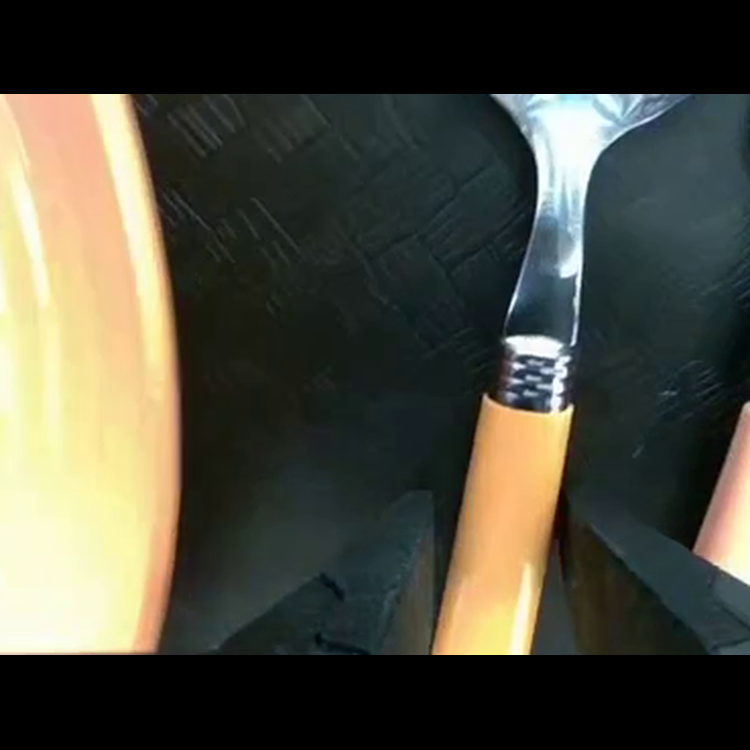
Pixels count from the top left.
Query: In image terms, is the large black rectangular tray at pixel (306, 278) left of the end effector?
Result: yes
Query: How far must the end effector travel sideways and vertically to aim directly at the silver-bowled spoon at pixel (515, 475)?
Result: 0.0 centimetres right / 1.2 centimetres up
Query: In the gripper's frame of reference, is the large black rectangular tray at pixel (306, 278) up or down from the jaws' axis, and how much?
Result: 3.9 centimetres up
